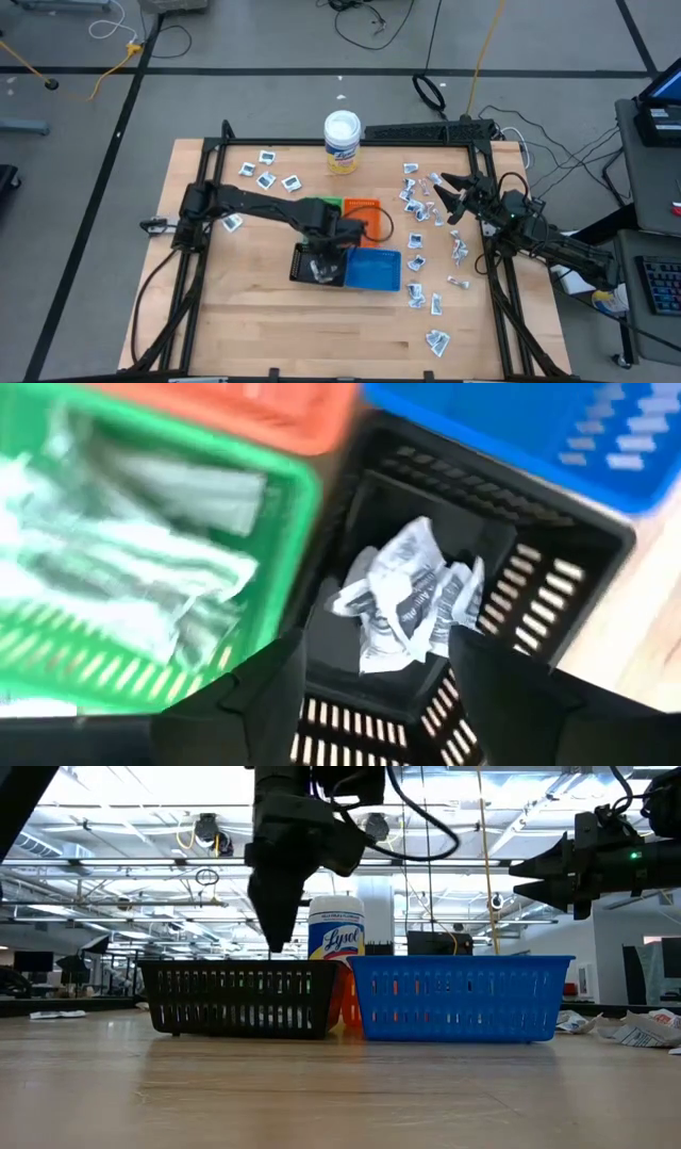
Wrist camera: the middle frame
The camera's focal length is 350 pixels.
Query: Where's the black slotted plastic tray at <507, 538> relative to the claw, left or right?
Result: right
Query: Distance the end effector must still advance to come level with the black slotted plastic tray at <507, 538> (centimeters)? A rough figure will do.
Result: 7 centimeters
